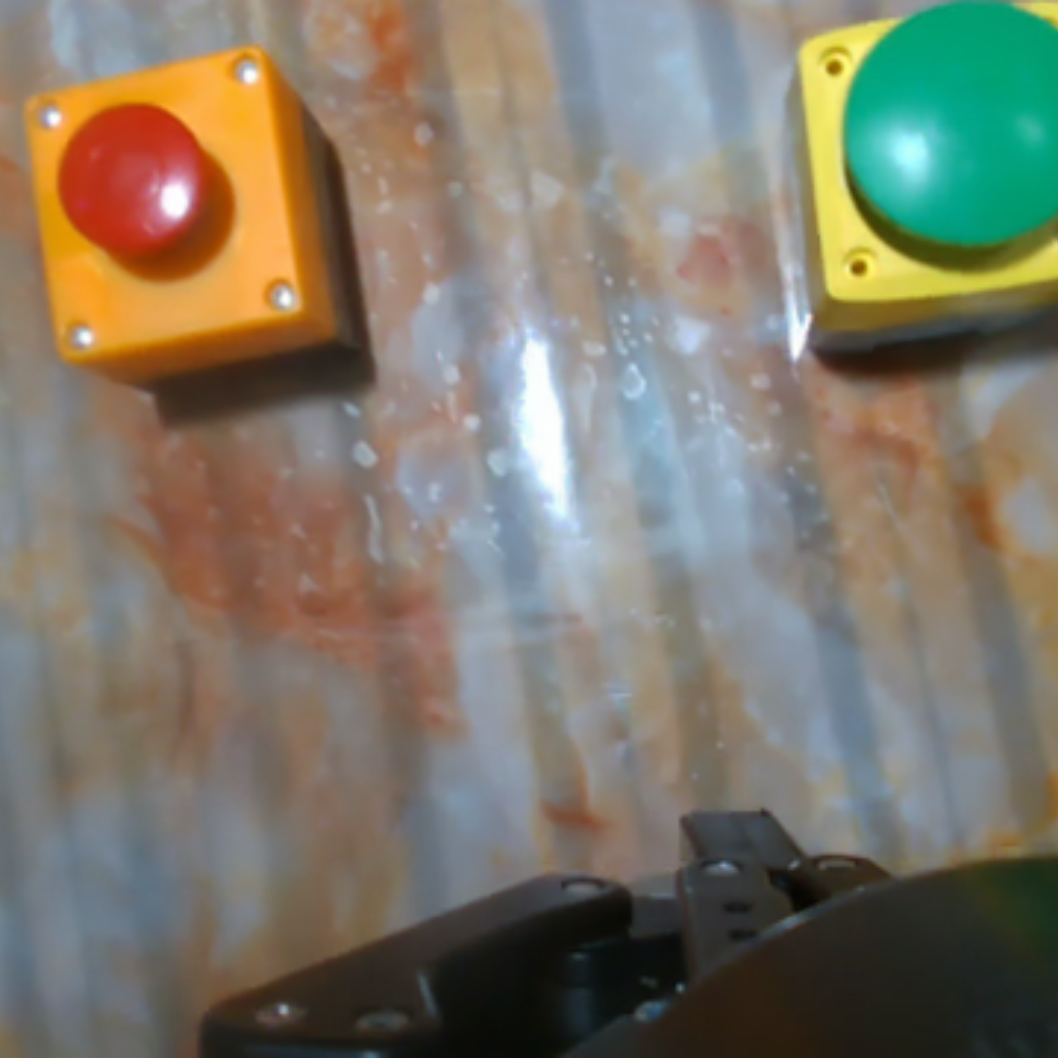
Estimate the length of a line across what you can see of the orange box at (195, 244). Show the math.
Real size ≈ 8.3 cm
Edge pixels: (164, 68), (216, 363)
Size in pixels = √((216 − 164)² + (363 − 68)²) = 300 px
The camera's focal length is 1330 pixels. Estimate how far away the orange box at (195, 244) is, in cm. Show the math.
Depth = focal length × real size / size in pixels = 1330 × 8.3 / 300 = 36.8 cm
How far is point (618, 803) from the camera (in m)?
0.406
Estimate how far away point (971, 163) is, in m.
0.319
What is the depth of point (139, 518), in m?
0.434
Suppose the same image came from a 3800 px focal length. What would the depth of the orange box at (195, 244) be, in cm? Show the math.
Depth = focal length × real size / size in pixels = 3800 × 8.3 / 300 = 105.1 cm
